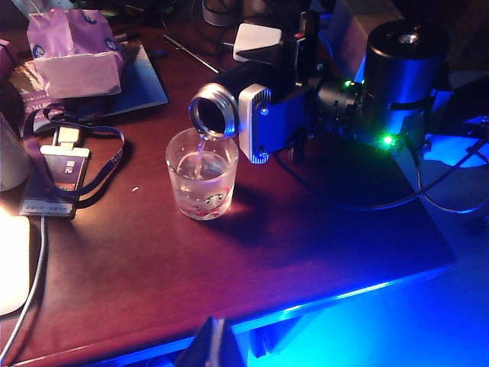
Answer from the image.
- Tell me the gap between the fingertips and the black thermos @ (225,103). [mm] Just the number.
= 249
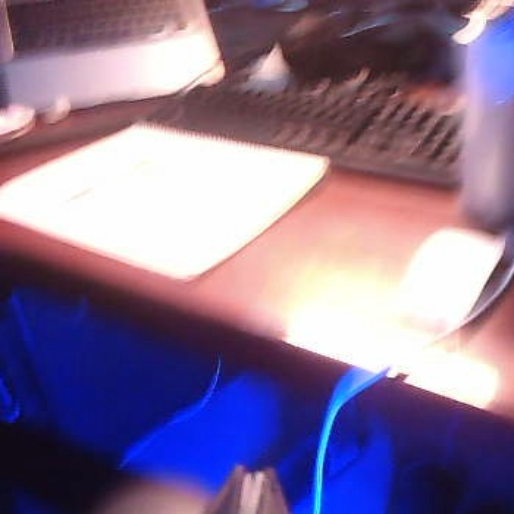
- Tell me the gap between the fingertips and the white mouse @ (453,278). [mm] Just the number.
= 433
